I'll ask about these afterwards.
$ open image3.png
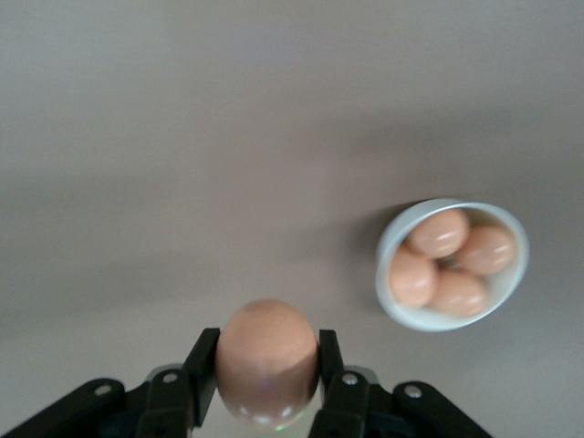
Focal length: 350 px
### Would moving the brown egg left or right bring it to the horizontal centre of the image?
Left.

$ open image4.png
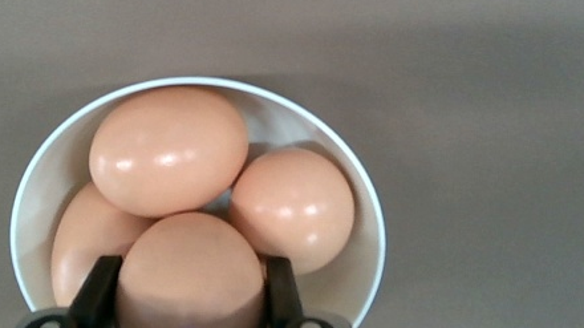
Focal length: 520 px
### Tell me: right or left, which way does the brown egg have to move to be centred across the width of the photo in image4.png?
Right.

